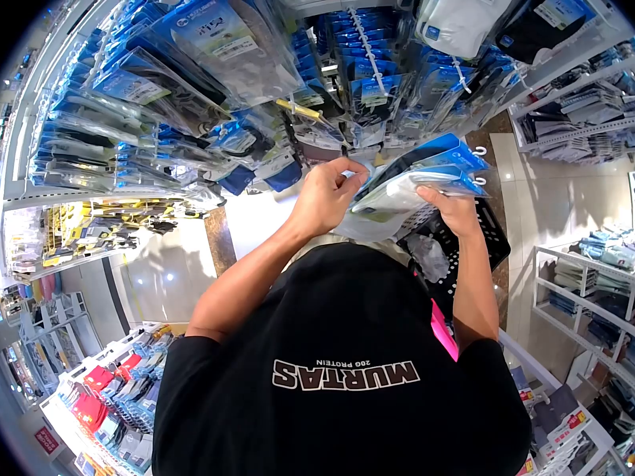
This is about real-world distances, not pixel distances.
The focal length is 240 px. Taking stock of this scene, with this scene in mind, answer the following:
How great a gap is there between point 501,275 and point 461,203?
1.573 metres

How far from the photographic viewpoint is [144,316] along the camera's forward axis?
224.6 centimetres

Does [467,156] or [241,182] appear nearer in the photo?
[467,156]

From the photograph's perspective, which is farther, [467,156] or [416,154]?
[416,154]

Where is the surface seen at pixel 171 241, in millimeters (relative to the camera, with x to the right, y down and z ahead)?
(-1287, 9, 1863)

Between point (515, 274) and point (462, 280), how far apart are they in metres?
1.624

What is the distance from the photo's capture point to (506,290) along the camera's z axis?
1.435 metres

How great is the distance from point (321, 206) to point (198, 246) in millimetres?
1751

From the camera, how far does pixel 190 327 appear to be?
1.026ft

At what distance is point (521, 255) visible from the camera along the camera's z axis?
1.373 metres

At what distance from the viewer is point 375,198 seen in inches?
15.09

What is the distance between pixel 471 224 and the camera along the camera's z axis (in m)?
0.323

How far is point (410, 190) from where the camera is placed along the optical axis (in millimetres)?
346

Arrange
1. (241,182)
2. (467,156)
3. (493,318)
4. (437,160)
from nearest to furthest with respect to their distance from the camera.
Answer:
(467,156), (437,160), (493,318), (241,182)

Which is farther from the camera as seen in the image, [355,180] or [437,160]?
[355,180]

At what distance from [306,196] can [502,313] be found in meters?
1.982

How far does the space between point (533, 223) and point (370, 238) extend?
1769 mm

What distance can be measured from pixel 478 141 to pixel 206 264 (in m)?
2.176

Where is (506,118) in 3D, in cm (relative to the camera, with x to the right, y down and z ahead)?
(140.1, -95.2, 126.5)

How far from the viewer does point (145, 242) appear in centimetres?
198.1

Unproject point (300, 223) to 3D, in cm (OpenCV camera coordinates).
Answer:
(-2.1, -1.8, 30.2)

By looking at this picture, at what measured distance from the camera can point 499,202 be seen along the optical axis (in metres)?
1.335

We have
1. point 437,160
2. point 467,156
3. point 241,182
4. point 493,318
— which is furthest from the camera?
point 241,182
